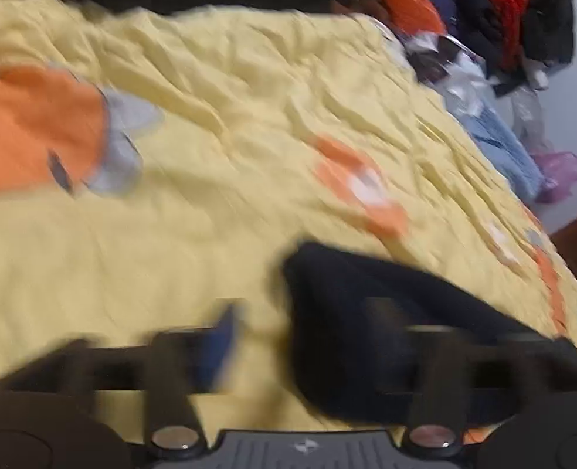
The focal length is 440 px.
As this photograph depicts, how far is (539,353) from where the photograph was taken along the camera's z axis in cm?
8.2

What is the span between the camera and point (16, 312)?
139 millimetres

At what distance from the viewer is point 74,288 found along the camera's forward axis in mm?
161

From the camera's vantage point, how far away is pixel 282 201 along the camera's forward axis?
0.836ft

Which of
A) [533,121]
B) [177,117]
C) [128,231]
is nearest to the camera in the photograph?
[128,231]

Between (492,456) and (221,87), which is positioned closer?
(492,456)

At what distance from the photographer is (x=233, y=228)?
0.23 m

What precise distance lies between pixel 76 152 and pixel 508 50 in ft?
5.76

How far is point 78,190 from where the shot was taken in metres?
0.19

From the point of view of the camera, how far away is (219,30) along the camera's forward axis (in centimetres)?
29.3

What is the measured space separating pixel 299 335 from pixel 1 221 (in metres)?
0.14

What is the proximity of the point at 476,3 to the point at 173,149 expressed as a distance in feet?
4.86

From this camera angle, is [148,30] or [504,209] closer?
[148,30]

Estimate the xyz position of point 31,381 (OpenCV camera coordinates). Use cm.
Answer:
(-5.3, 3.1, 7.6)

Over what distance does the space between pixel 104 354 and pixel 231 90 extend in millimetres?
246

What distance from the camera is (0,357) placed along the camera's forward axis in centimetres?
12.7

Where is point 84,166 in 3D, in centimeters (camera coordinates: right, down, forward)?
(-10.3, -3.3, 20.2)
